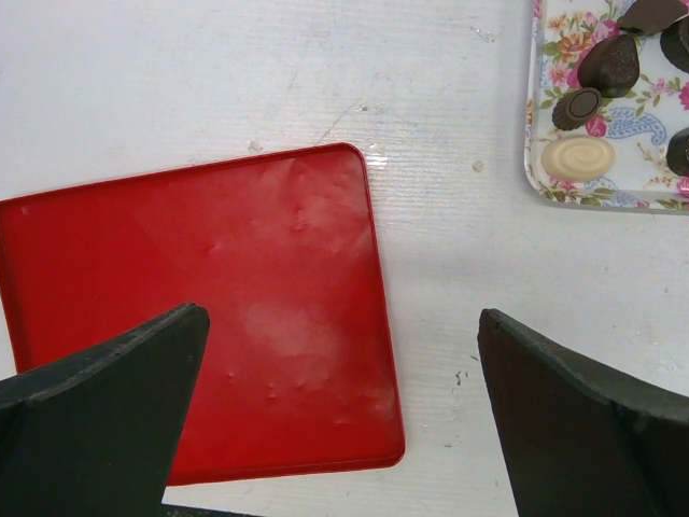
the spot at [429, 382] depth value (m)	0.291
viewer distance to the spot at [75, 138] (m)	0.306
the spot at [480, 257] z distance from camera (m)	0.282
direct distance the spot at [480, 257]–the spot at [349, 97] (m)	0.126
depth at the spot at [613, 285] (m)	0.274
